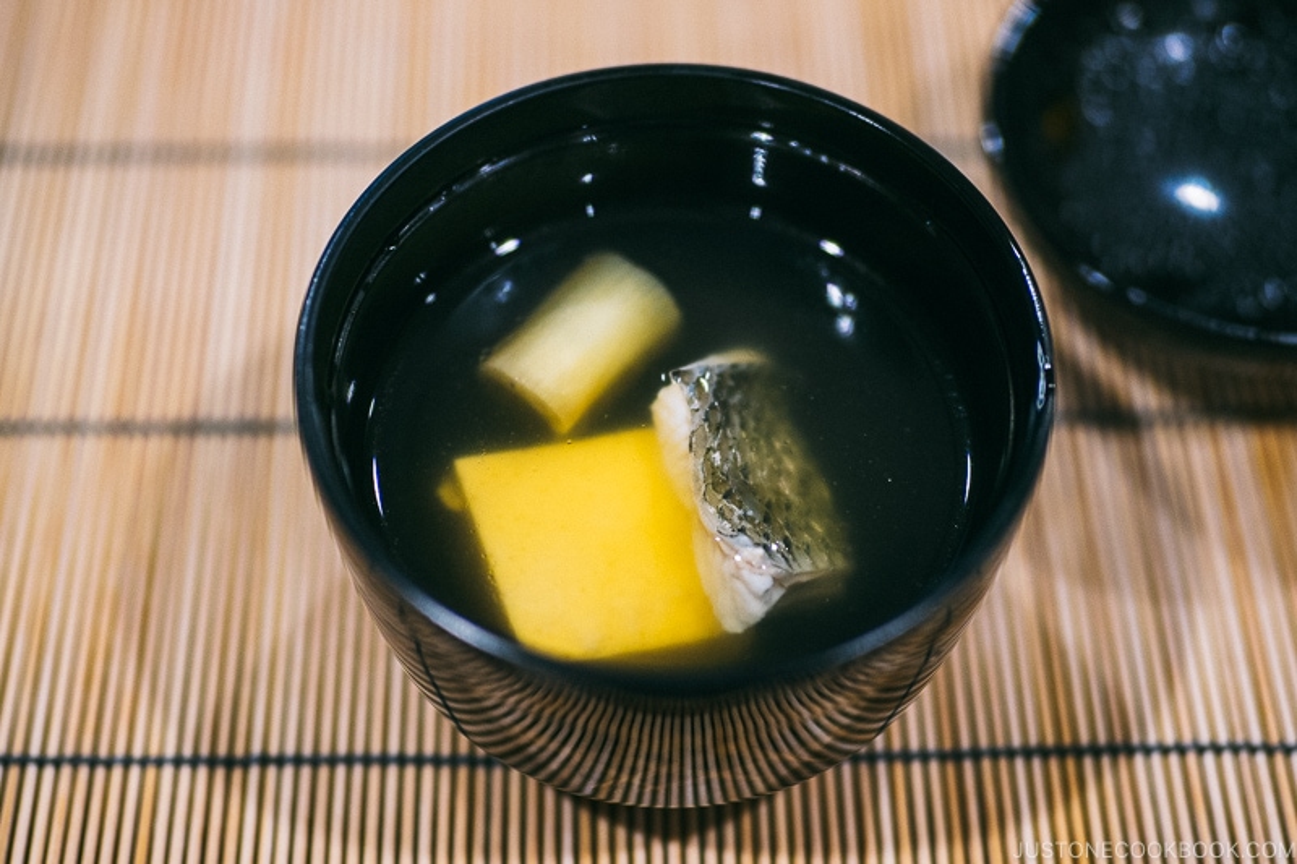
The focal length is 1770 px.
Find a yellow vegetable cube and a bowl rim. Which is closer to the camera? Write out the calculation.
Yellow vegetable cube: pixel (587, 547), depth ≈ 28.2 cm
Bowl rim: pixel (616, 673), depth ≈ 22.8 cm
Depths: 22.8 < 28.2
Answer: bowl rim
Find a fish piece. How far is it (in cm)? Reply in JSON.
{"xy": [746, 485], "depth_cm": 28.7}
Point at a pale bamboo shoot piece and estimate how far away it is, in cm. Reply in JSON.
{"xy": [586, 337], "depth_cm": 30.9}
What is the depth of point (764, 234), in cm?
31.6
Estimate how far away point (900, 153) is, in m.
0.275
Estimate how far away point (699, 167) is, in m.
0.305
